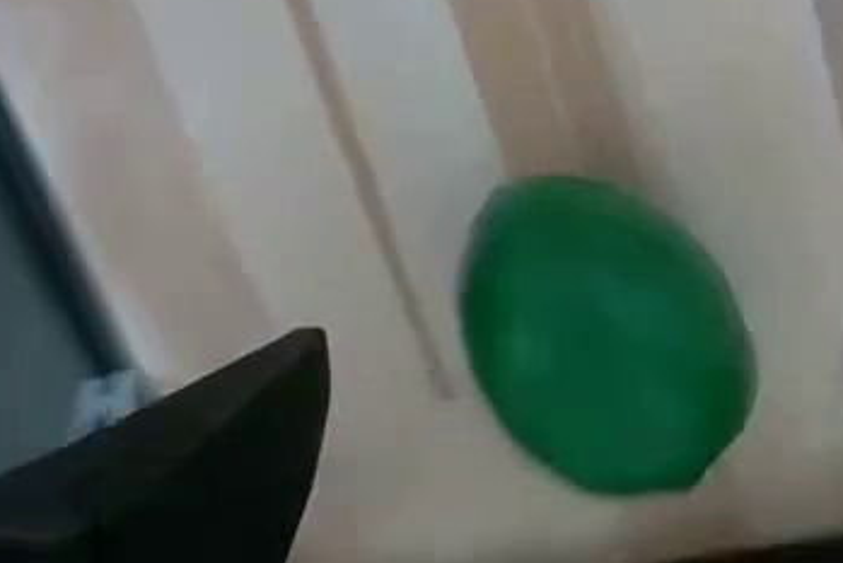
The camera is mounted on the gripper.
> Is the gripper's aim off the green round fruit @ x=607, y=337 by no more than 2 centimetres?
No.
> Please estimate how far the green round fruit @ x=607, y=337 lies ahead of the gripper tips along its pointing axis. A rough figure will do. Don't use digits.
Six centimetres.
